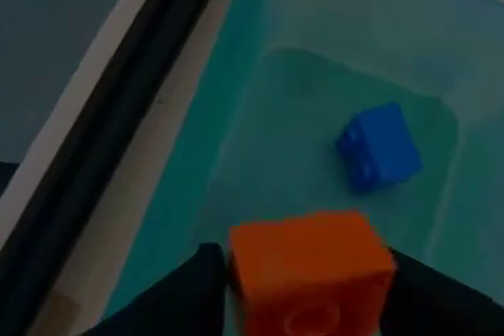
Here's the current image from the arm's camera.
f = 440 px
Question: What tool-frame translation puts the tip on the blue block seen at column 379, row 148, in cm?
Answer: right 3.7, up 1.1 and forward 7.8

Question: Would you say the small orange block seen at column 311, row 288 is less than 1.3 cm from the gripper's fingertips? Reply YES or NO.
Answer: NO

